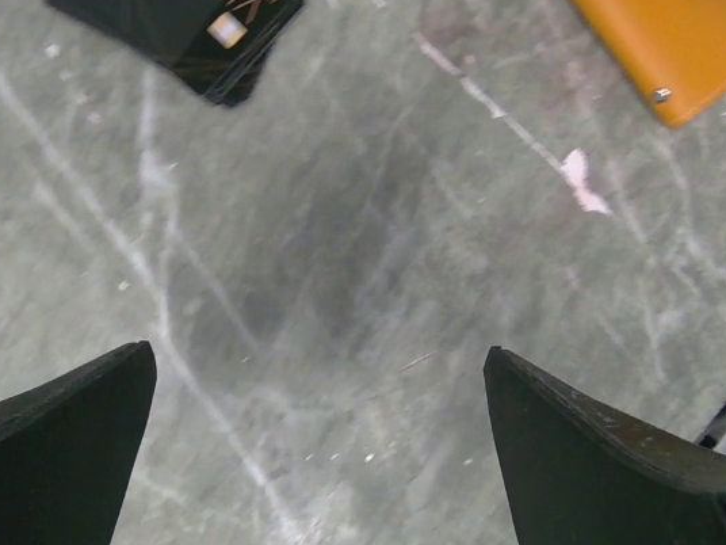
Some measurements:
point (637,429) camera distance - 9.5cm.
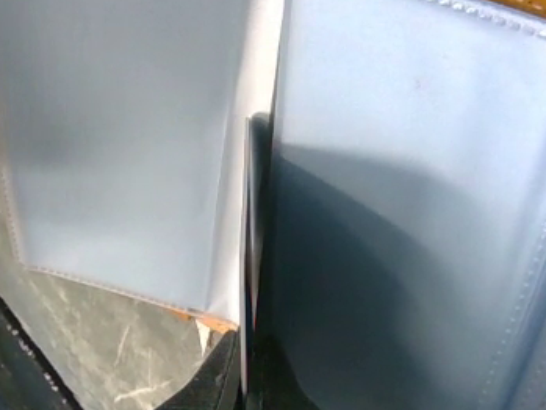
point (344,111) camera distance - 11.3cm.
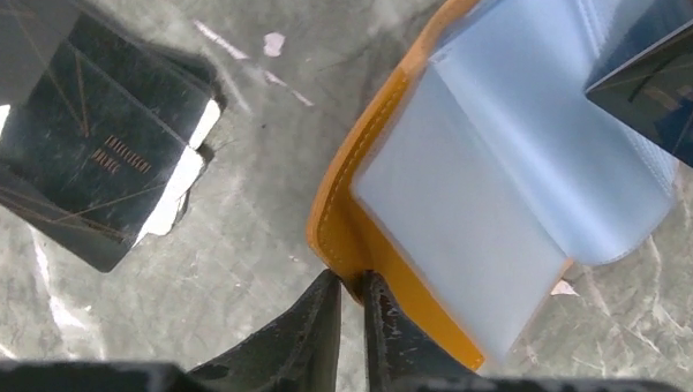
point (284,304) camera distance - 18.8cm.
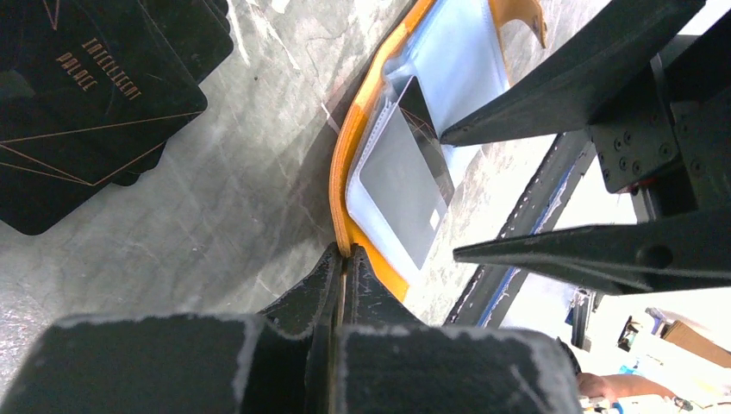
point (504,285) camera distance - 36.9cm.
